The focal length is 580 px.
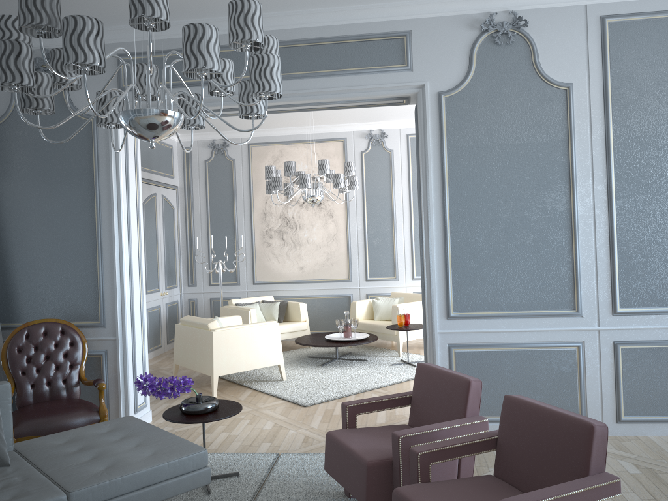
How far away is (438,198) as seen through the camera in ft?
12.0

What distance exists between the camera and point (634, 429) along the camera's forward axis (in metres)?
3.54

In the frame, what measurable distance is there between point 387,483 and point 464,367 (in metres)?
1.43

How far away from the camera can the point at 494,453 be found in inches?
132

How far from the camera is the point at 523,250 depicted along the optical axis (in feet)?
11.9

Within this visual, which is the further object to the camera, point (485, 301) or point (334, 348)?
point (334, 348)

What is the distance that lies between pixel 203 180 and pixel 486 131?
4.79 meters

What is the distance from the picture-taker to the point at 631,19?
11.6 feet

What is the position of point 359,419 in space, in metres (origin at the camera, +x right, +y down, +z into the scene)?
(0.18, 1.26, 4.09)

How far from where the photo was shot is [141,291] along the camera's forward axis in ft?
13.6

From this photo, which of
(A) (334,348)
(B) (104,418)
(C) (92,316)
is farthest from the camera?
(A) (334,348)

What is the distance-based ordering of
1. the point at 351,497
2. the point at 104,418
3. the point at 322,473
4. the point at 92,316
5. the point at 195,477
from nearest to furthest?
the point at 195,477 → the point at 351,497 → the point at 322,473 → the point at 104,418 → the point at 92,316

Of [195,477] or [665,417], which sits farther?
[665,417]

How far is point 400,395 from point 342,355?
3.46 meters

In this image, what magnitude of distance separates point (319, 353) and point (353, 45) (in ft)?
12.3

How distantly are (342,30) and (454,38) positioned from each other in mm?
713

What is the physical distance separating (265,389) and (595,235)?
293cm

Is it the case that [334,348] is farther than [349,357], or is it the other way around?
[334,348]

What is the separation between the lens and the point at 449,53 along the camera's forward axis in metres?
3.66

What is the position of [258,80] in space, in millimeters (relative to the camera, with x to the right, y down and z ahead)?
(-263, -558, 2021)

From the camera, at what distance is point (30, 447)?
105 inches

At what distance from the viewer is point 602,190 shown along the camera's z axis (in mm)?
3559

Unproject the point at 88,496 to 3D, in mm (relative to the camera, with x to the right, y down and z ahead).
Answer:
(-929, 970, 2189)
